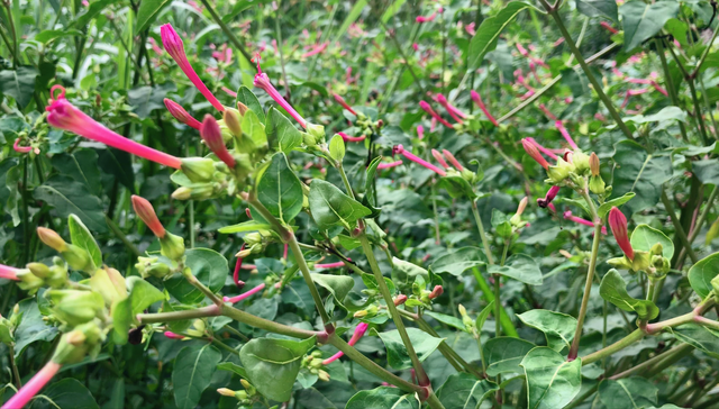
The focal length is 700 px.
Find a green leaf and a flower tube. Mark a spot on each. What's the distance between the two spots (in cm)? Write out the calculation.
Green leaf: pixel (274, 364), depth ≈ 22.1 cm
Flower tube: pixel (98, 130), depth ≈ 19.7 cm
Difference across the image ≈ 8.5 cm
Depth difference = 22.1 − 19.7 = 2.4 cm
Total distance = √(difference across the image² + depth difference²) = √(8.5² + 2.4²) = 8.8 cm
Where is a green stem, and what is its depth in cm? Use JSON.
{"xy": [590, 278], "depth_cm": 25.2}
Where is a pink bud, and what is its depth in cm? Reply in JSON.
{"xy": [183, 62], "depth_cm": 22.7}
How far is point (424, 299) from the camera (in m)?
0.264
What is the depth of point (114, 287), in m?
0.200
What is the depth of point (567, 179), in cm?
26.4
